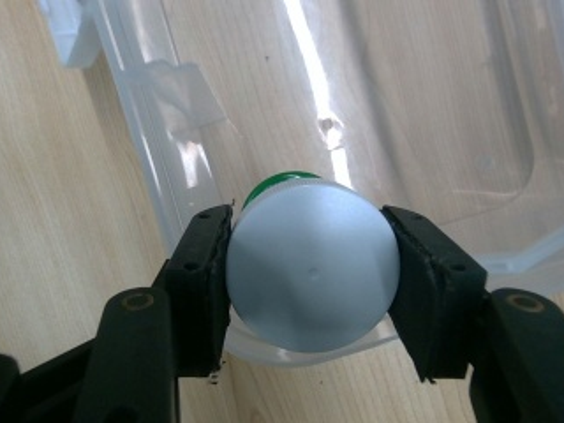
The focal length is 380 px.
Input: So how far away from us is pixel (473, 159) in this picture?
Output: 216 mm
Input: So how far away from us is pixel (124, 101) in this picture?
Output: 207 mm
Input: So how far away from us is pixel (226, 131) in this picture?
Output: 210 mm
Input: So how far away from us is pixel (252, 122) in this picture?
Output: 210 mm
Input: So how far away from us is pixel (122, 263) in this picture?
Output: 214 mm
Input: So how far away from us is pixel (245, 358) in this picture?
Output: 218 mm
